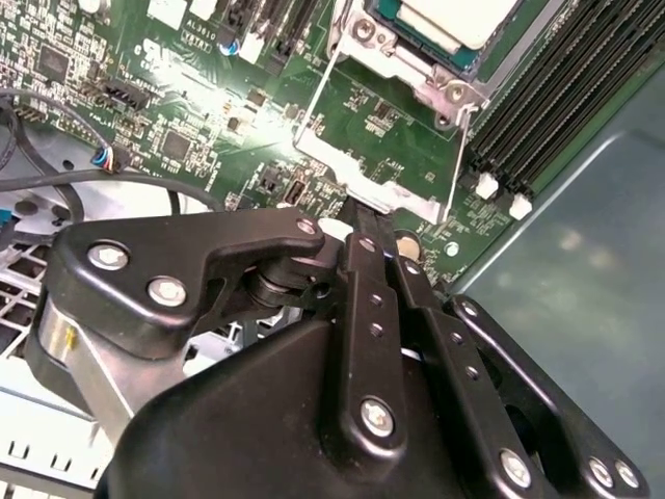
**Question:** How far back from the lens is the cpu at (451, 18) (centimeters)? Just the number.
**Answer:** 15.4

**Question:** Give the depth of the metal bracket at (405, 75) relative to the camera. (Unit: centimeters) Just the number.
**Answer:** 16.7

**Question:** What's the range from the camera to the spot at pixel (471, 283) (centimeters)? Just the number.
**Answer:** 22.3

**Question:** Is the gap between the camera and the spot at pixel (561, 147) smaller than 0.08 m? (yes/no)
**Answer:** no

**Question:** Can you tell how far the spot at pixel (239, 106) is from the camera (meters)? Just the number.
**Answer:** 0.183

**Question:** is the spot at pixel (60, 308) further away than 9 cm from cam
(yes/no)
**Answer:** no

